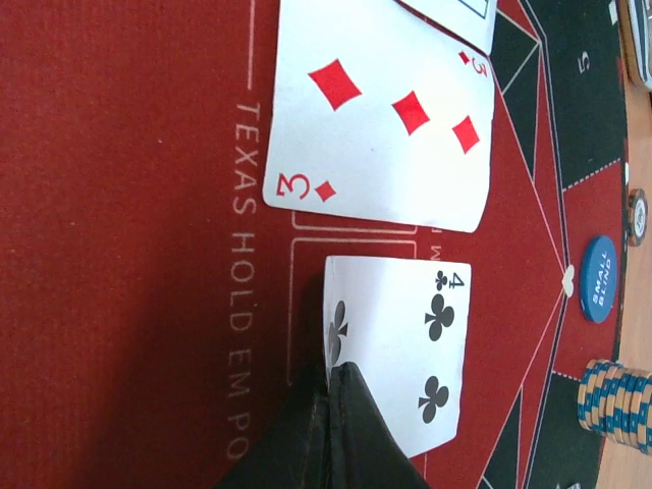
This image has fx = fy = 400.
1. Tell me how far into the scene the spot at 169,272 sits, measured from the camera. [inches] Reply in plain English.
Looking through the camera, the spot at 169,272 is about 3 in away.
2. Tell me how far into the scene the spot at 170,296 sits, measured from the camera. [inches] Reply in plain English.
Looking through the camera, the spot at 170,296 is about 3 in away.
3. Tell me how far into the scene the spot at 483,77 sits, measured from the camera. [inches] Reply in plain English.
Looking through the camera, the spot at 483,77 is about 5 in away.
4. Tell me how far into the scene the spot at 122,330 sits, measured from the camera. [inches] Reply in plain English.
Looking through the camera, the spot at 122,330 is about 3 in away.
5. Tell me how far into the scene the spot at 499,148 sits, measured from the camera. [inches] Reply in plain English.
Looking through the camera, the spot at 499,148 is about 6 in away.
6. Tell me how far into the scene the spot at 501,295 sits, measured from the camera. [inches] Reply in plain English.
Looking through the camera, the spot at 501,295 is about 6 in away.
